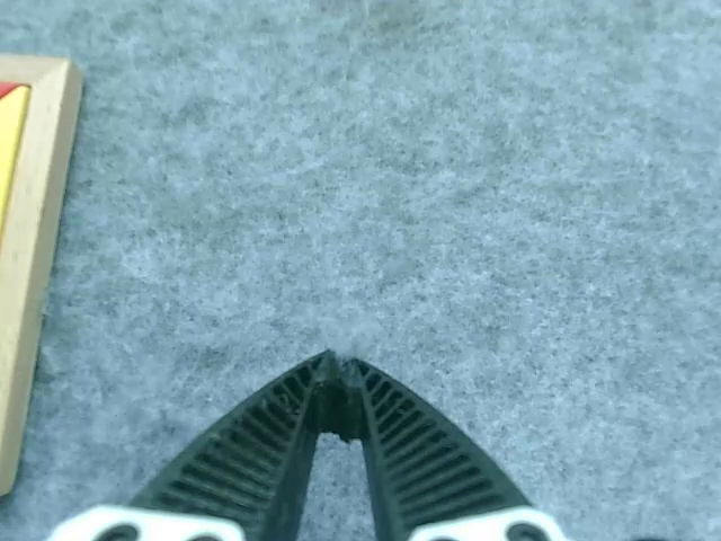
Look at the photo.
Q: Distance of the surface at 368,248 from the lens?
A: 149 mm
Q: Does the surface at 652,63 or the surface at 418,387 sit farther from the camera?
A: the surface at 652,63
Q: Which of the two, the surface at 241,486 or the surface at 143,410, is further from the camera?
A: the surface at 143,410
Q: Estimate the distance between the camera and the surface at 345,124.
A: 156 mm
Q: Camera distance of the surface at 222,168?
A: 151 mm
